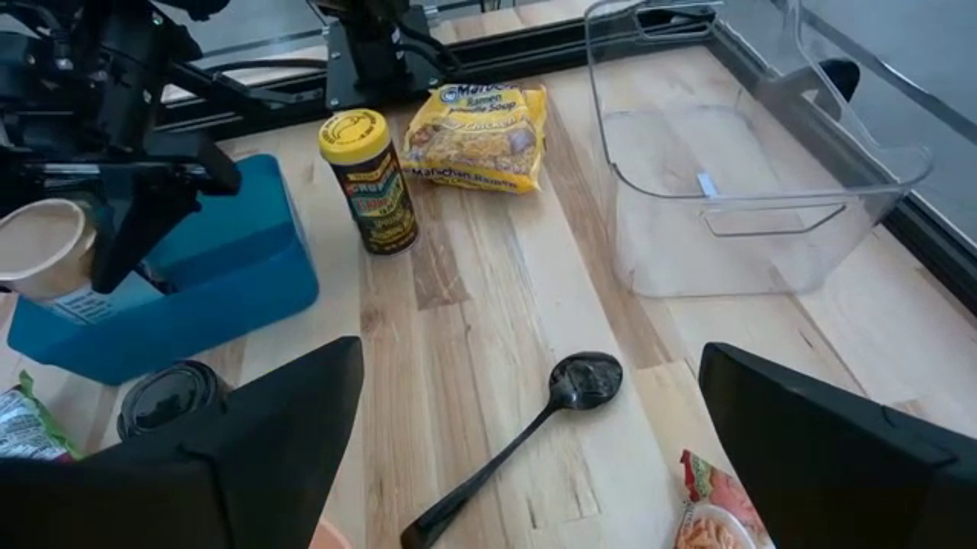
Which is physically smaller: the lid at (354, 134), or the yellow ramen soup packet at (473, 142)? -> lid
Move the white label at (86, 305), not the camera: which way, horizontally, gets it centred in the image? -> right
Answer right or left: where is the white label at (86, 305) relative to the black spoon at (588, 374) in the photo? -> left
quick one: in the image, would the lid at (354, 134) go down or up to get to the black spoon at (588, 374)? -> down
